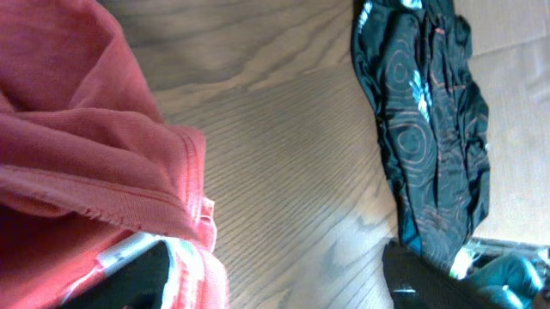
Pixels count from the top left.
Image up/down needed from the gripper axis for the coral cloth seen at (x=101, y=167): up
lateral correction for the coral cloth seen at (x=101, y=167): left
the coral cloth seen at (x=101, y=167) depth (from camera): 9 cm
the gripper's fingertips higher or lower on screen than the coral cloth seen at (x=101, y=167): lower
